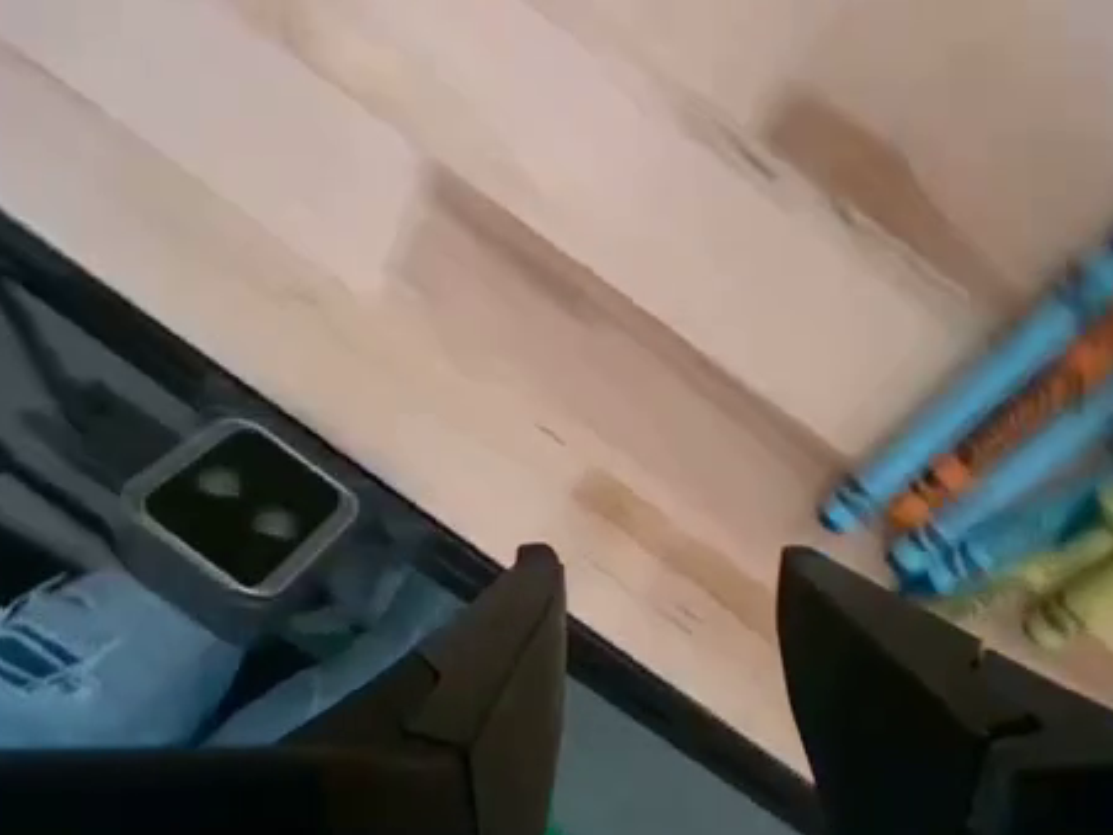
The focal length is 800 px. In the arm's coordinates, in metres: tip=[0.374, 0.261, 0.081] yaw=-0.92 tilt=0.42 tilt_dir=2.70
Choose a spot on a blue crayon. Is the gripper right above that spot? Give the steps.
Blue crayon: pixel (1094, 286)
Going straight down, the gripper lands at: (797, 343)
Gap right in the picture ~ 0.054 m
Gap up in the picture ~ 0.021 m
Picture right, in the arm's axes = (cos(yaw), sin(yaw)) = (cos(-0.92), sin(-0.92)) = (0.606, -0.796)
Picture up, in the arm's axes = (-sin(yaw), cos(yaw)) = (0.796, 0.606)
Move = gap right * picture right + gap up * picture up = 0.054 * (0.606, -0.796) + 0.021 * (0.796, 0.606) = (0.049, -0.030) m
Goal = tip + move = (0.374, 0.261) + (0.049, -0.030) = (0.423, 0.231) m
Length of the move = sqrt(0.049**2 + (-0.030)**2) = 0.057 m
Lined up (within 0.02 m)? 0.057 >= 0.02, so no
